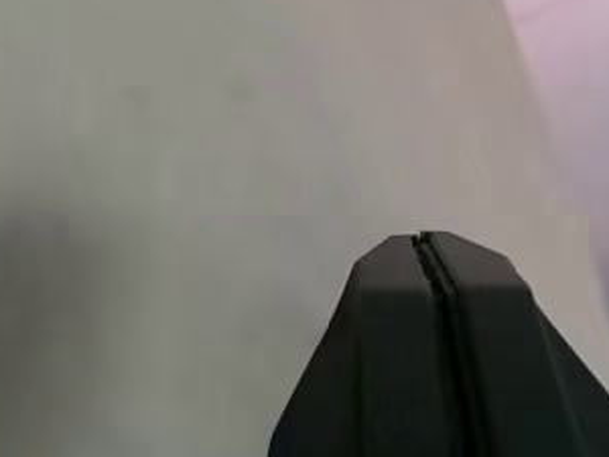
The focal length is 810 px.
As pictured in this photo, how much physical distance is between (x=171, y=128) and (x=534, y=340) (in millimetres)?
115

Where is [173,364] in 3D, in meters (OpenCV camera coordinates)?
(-0.023, 0.024, 0.143)

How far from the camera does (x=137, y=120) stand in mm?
160

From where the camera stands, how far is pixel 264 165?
0.203 meters

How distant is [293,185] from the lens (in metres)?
0.213

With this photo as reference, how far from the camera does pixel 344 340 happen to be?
7.6 cm

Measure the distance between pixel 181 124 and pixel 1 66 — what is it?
50 millimetres

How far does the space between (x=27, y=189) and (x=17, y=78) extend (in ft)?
0.067

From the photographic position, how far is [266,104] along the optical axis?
21.7 cm

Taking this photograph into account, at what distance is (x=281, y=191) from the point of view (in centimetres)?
20.6

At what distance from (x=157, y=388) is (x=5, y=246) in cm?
3.6

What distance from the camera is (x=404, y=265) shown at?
0.278 ft

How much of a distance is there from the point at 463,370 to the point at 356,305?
0.041ft

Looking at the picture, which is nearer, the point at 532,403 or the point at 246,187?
the point at 532,403

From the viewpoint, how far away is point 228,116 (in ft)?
0.642

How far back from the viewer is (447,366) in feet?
0.233

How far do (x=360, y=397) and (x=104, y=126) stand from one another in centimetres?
9.7

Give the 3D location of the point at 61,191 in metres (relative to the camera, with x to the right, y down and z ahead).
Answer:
(-0.039, -0.006, 0.132)

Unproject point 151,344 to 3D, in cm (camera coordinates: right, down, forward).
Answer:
(-2.6, 2.0, 13.9)
